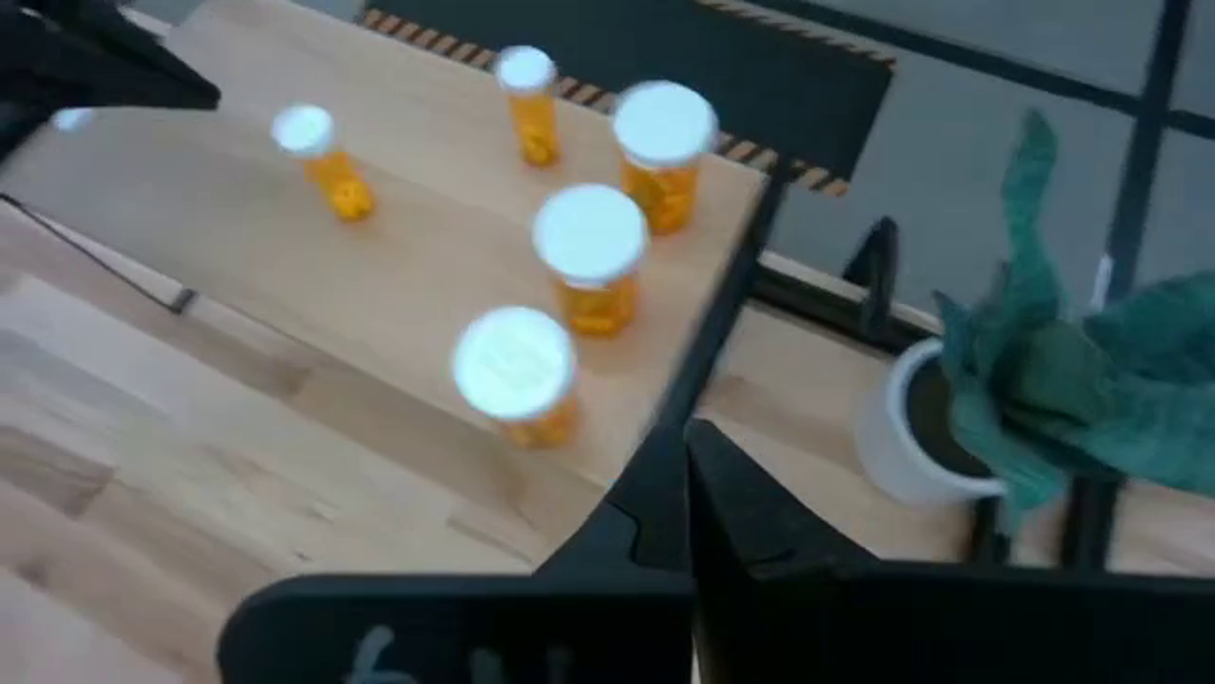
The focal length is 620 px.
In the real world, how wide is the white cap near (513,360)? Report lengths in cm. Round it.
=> 5 centimeters.
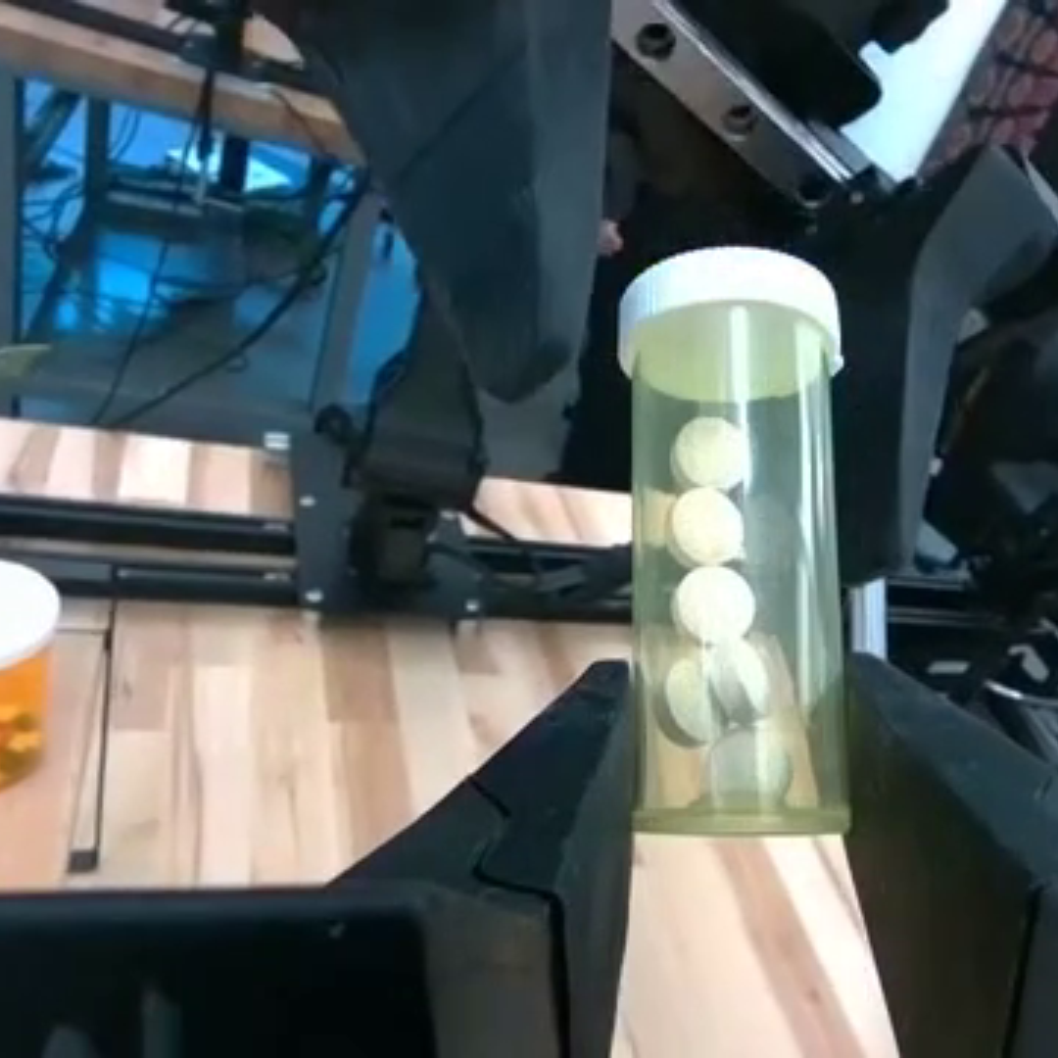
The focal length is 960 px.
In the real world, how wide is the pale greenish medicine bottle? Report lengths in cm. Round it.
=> 2 centimeters.
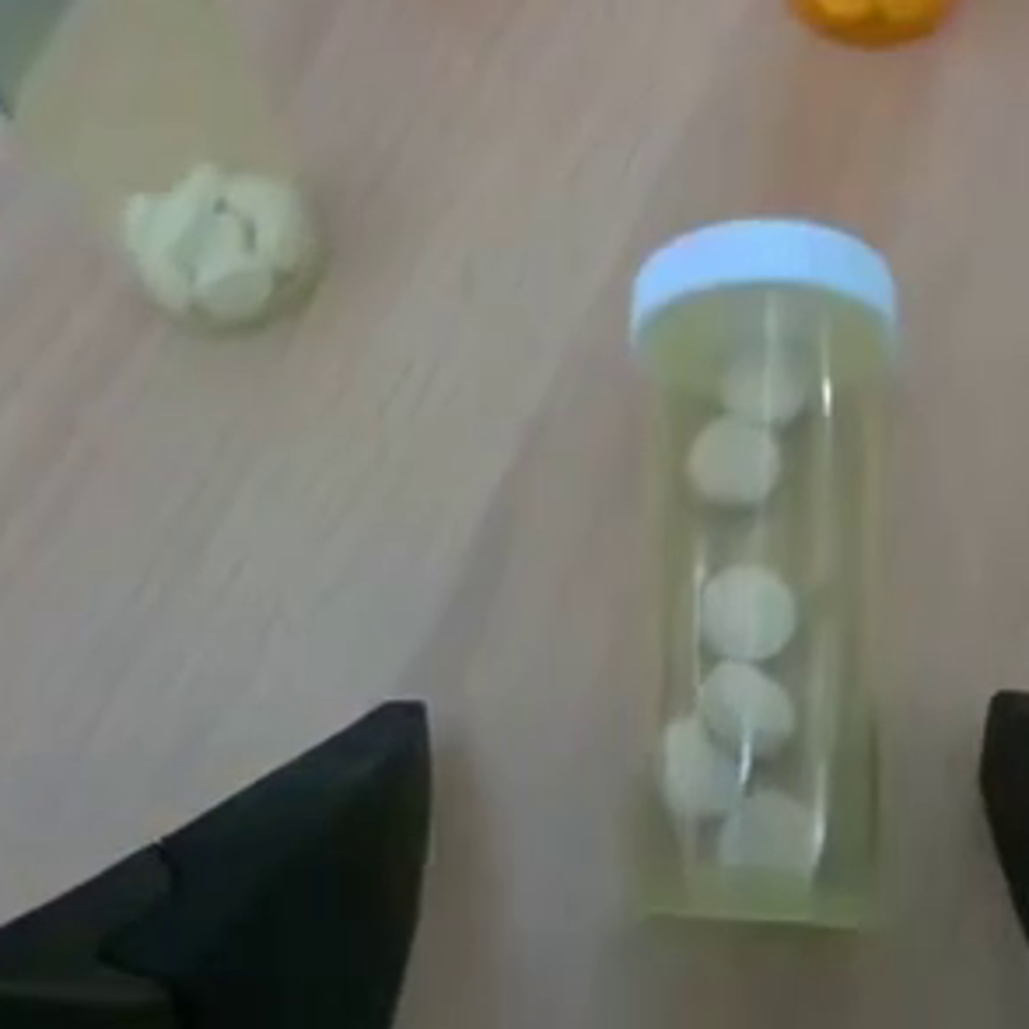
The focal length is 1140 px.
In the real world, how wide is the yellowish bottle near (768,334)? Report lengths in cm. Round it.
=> 2 centimeters.
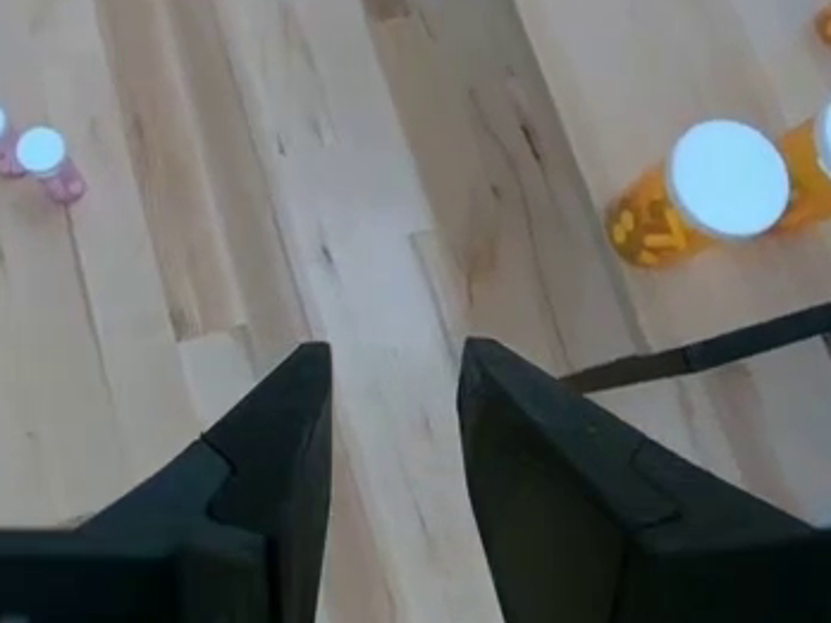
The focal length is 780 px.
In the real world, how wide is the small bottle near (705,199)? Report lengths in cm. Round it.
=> 4 centimeters.
